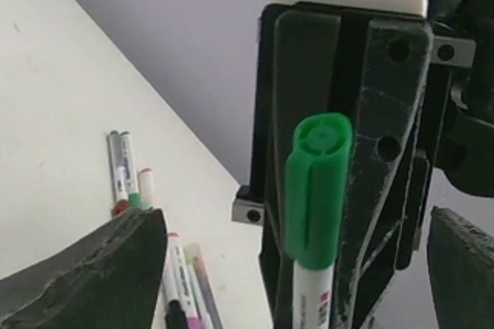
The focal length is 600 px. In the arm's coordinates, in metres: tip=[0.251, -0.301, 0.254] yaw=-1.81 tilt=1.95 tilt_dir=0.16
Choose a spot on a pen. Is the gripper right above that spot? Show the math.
Pen: at (317, 166)
Where the gripper would land: below the image
Error right in the image ~ -0.012 m
Error up in the image ~ -0.021 m (as if seen from straight overhead; perspective puts the point's pixel above the landing spot)
Image right, in the arm's axes = (cos(yaw), sin(yaw)) = (cos(-1.81), sin(-1.81)) = (-0.237, -0.972)
Image up, in the arm's axes = (-sin(yaw), cos(yaw)) = (0.972, -0.237)
Move = error right * image right + error up * image up = -0.012 * (-0.237, -0.972) + (-0.021) * (0.972, -0.237) = (-0.018, 0.017) m
New position = tip + move = (0.251, -0.301) + (-0.018, 0.017) = (0.233, -0.284) m
Length of the move = sqrt((-0.018)**2 + 0.017**2) = 0.025 m
Lined up (within 0.02 m)? 0.025 >= 0.02, so no
